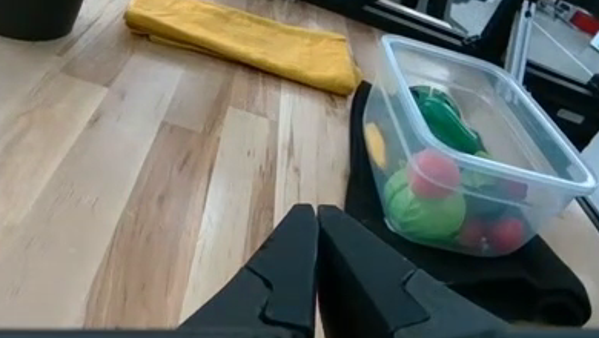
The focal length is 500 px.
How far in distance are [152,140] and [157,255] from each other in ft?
0.325

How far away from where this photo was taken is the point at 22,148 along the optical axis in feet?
0.930

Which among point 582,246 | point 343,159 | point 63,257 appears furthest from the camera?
point 582,246

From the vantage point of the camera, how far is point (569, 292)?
31.9 centimetres

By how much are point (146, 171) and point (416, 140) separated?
6.60 inches

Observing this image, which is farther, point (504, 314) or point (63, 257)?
point (504, 314)

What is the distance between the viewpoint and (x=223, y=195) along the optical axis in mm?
321

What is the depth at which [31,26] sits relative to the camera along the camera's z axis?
360 mm

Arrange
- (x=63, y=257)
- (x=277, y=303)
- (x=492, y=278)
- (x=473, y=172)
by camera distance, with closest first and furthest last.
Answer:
(x=277, y=303) < (x=63, y=257) < (x=473, y=172) < (x=492, y=278)

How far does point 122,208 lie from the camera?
0.919 ft

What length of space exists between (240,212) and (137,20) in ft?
0.740

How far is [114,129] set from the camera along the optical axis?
329 mm

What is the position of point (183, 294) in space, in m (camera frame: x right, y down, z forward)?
(-0.059, 0.063, 0.253)

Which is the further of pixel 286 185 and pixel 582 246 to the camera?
pixel 582 246

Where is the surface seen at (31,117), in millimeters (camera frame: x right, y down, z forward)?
(-171, -33, 307)

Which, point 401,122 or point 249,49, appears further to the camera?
point 249,49

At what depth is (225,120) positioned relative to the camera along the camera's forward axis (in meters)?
0.387

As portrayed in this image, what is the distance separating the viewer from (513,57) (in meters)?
0.695

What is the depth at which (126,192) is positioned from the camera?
28.9 centimetres

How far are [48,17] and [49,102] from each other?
0.084 metres

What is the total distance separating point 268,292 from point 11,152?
0.267 metres

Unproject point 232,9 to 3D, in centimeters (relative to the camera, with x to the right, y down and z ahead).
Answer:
(-7.4, -17.6, 53.8)

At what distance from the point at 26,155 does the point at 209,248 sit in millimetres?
119
